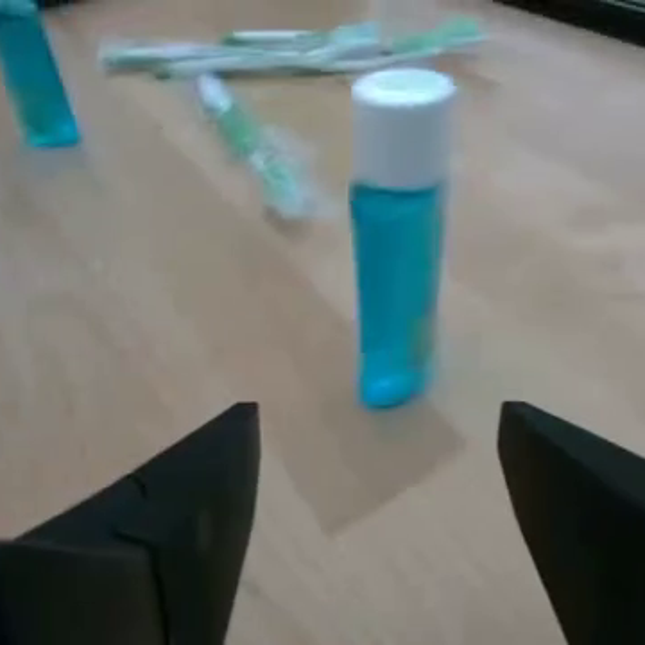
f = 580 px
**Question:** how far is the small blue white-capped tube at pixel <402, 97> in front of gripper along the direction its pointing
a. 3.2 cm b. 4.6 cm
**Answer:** a

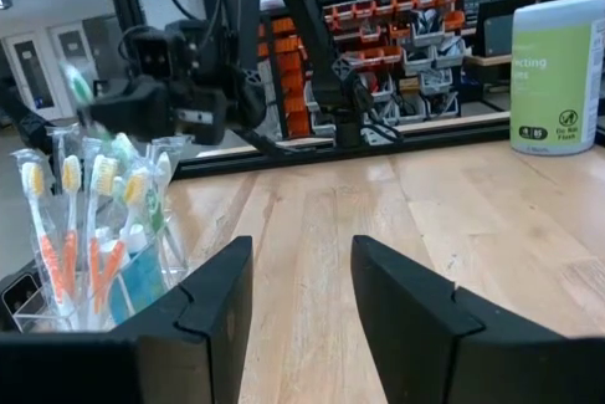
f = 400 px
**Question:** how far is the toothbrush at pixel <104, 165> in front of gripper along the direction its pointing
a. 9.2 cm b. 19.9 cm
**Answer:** b

